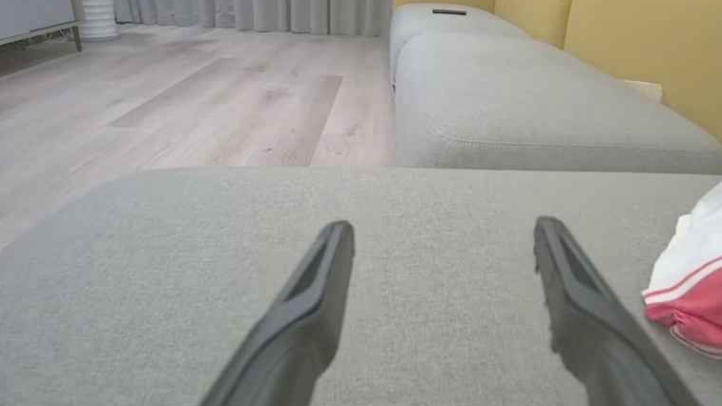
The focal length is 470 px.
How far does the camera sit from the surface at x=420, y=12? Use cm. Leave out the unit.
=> 218.1
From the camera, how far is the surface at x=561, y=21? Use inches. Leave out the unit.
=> 65.5
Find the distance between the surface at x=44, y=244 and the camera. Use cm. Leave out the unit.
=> 41.2
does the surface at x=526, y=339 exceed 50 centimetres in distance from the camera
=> No
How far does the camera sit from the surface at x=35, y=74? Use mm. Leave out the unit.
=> 2392
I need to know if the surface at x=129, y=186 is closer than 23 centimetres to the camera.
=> No
